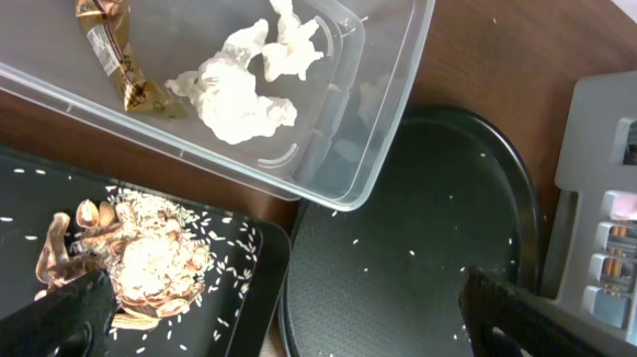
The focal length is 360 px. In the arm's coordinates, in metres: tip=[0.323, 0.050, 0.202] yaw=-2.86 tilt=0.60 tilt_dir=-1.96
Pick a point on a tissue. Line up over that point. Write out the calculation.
Tissue: pixel (246, 83)
Spot straight below the gripper: (187, 201)
Gap right in the picture ≈ 0.034 m
Gap up in the picture ≈ 0.090 m
Picture right, in the arm's axes = (cos(yaw), sin(yaw)) = (cos(-2.86), sin(-2.86)) = (-0.961, -0.278)
Picture up, in the arm's axes = (-sin(yaw), cos(yaw)) = (0.278, -0.961)
Move = gap right × picture right + gap up × picture up = 0.034 × (-0.961, -0.278) + 0.090 × (0.278, -0.961) = (-0.008, -0.096) m
Target = tip + move = (0.323, 0.050) + (-0.008, -0.096) = (0.315, -0.046) m
Distance to move = √((-0.008)² + (-0.096)²) = 0.096 m
Lined up before moving (within 0.02 m)? 0.096 ≥ 0.02, so no
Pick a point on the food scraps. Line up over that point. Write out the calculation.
Food scraps: pixel (136, 264)
Spot straight below the gripper: (187, 201)
Gap right in the picture ≈ -0.038 m
Gap up in the picture ≈ -0.045 m
Picture right, in the arm's axes = (cos(yaw), sin(yaw)) = (cos(-2.86), sin(-2.86)) = (-0.961, -0.278)
Picture up, in the arm's axes = (-sin(yaw), cos(yaw)) = (0.278, -0.961)
Move = gap right × picture right + gap up × picture up = -0.038 × (-0.961, -0.278) + (-0.045) × (0.278, -0.961) = (0.024, 0.054) m
Target = tip + move = (0.323, 0.050) + (0.024, 0.054) = (0.347, 0.104) m
Distance to move = √(0.024² + 0.054²) = 0.059 m
Lined up before moving (within 0.02 m)? 0.059 ≥ 0.02, so no
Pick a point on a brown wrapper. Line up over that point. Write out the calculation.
Brown wrapper: pixel (114, 38)
Spot straight below the gripper: (187, 201)
Gap right in the picture ≈ -0.053 m
Gap up in the picture ≈ 0.115 m
Picture right, in the arm's axes = (cos(yaw), sin(yaw)) = (cos(-2.86), sin(-2.86)) = (-0.961, -0.278)
Picture up, in the arm's axes = (-sin(yaw), cos(yaw)) = (0.278, -0.961)
Move = gap right × picture right + gap up × picture up = -0.053 × (-0.961, -0.278) + 0.115 × (0.278, -0.961) = (0.083, -0.096) m
Target = tip + move = (0.323, 0.050) + (0.083, -0.096) = (0.406, -0.046) m
Distance to move = √(0.083² + (-0.096)²) = 0.127 m
Lined up before moving (within 0.02 m)? 0.127 ≥ 0.02, so no
